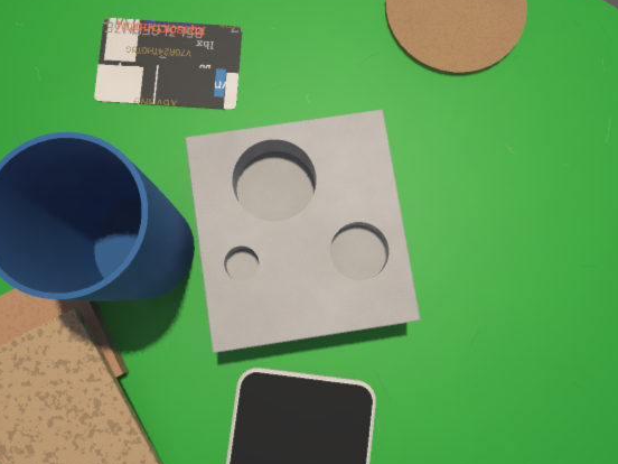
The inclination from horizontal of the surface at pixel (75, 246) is 87 degrees.
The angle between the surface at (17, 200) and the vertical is 1 degree.
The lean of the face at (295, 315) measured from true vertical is 90 degrees.
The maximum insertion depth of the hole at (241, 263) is 10 millimeters.
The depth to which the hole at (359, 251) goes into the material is 9 millimeters.
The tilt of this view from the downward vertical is 9 degrees.
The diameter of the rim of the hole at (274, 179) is 45 millimeters.
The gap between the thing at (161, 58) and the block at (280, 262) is 26 millimeters.
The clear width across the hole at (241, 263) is 18 millimeters.
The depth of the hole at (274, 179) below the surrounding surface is 20 millimeters.
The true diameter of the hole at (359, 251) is 31 millimeters.
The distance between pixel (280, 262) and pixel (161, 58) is 153 millimeters.
